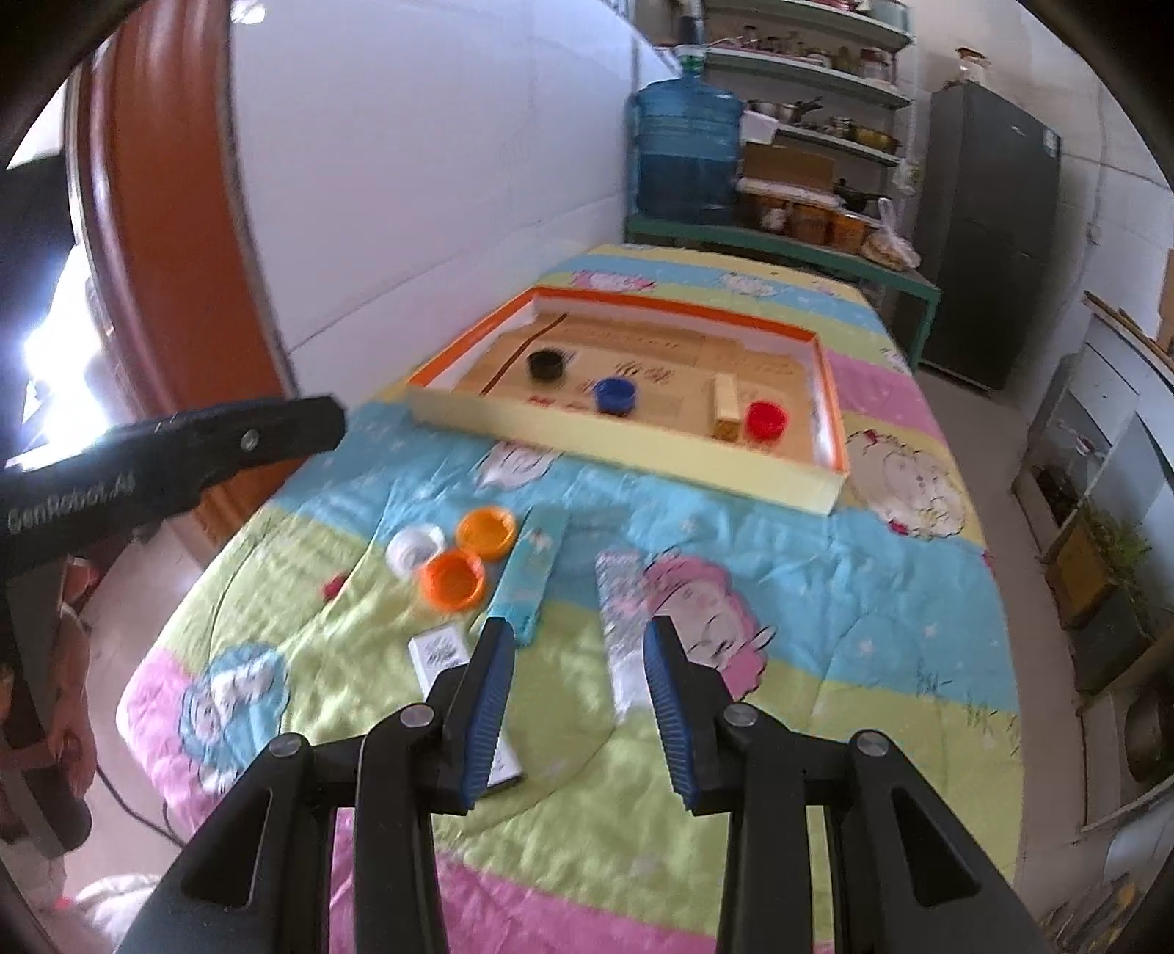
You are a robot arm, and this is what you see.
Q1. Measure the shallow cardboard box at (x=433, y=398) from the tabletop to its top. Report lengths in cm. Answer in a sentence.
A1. I'd say 3 centimetres.

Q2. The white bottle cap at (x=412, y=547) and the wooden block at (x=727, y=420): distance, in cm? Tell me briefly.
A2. About 21 centimetres, straight-line.

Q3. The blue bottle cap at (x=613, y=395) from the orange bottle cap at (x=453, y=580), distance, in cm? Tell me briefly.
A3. 19 centimetres or so.

